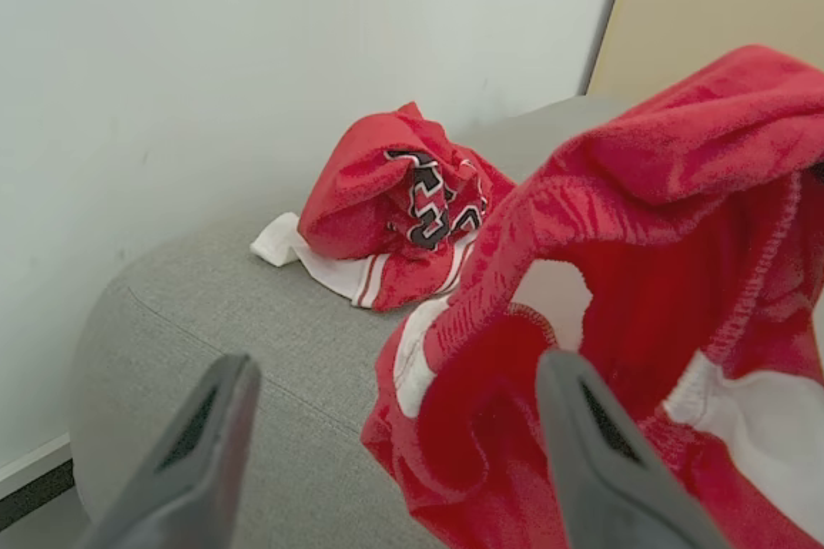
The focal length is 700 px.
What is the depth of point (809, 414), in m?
0.195
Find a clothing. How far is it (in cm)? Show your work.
Position in the image: (377, 235)
Opposite edges: (332, 290), (450, 141)
Apparent size = √((450 − 332)² + (290 − 141)²) = 190 px
True size ≈ 14.1 cm
Depth = focal length × true size ÷ apparent size = 700 × 14.1 ÷ 190 = 51.9 cm
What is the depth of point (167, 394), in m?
0.490
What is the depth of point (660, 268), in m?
0.200
